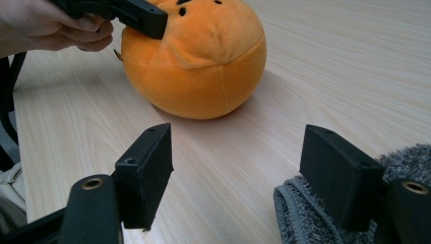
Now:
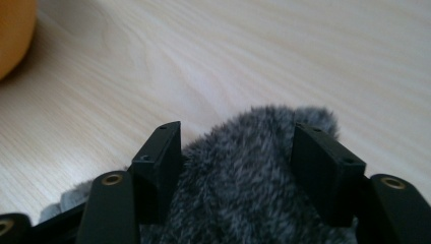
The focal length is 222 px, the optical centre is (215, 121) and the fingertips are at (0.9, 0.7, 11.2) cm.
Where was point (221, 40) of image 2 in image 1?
[364, 100]
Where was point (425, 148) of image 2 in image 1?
out of view
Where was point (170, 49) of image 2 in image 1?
[324, 104]
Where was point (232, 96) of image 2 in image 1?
[383, 139]
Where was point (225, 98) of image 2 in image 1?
[377, 139]
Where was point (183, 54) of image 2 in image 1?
[335, 108]
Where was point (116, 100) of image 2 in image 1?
[291, 134]
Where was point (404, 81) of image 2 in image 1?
out of view
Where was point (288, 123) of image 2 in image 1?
out of view
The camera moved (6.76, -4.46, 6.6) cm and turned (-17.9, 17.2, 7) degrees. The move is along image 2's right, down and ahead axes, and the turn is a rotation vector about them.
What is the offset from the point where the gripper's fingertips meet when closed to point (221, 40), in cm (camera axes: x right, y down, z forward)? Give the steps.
Same point in image 1: (364, 100)
Lens distortion: small
Without the rotation = (364, 100) rotated by (17.9, -17.2, -7) degrees = (282, 20)
Shift in x = 282 − 221 = 61 px
Pixels from centre = 282 − 215 = 67 px
Depth = (focal length × move right − pixels from centre × move ahead) ÷ shift = (222 × 6.76 − 67 × 6.6) ÷ 61 = (1500.72 − 442.2) ÷ 61 = 1058.52 ÷ 61 = 17.4 cm
Right of the camera = (x − centre x) × depth ÷ focal length = (221 − 215) × 17.4 ÷ 222 = 0.5 cm
Down from the camera = (y − centre y) × depth ÷ focal length = (40 − 121) × 17.4 ÷ 222 = -6.3 cm
Offset = (right, down, depth) − fingertips = (0.5, -6.3, 17.4) − (0.9, 0.7, 11.2) = (-0.4, -7.0, 6.2) cm
Between the fingers? no
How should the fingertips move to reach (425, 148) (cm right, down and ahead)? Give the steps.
Same point in image 1: out of view, so can't triangulate
Estimated depth ≈ 13.3 cm
Right of the camera = (x − centre x) × depth ÷ focal length = (425 − 215) × 13.3 ÷ 222 = 12.6 cm
Down from the camera = (y − centre y) × depth ÷ focal length = (148 − 121) × 13.3 ÷ 222 = 1.6 cm
Offset = (right, down, depth) − fingertips = (12.6, 1.6, 13.3) − (0.9, 0.7, 11.2) = (11.7, 0.9, 2.1) cm
Between the fingers? no
